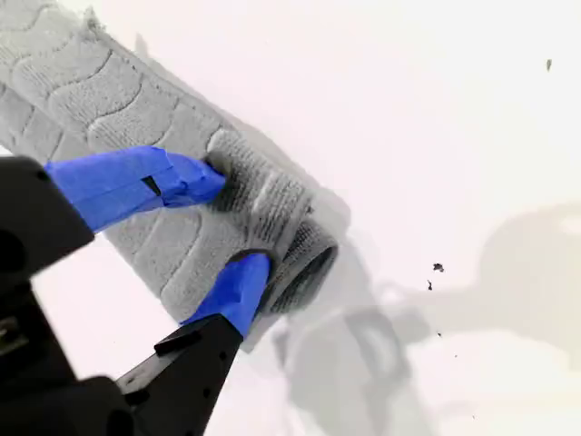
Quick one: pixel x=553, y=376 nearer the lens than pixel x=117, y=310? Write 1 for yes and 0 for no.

1

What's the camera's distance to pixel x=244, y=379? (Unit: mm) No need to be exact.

The camera is 200 mm from pixel x=244, y=379.

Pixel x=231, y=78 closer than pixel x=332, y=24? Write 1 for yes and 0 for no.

0

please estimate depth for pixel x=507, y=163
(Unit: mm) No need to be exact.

129 mm.

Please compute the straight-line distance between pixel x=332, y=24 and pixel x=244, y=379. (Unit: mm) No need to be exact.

Just about 160 mm.

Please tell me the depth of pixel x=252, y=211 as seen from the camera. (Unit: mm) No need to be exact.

About 153 mm.

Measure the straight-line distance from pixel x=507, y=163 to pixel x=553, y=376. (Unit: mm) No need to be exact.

74 mm or so.

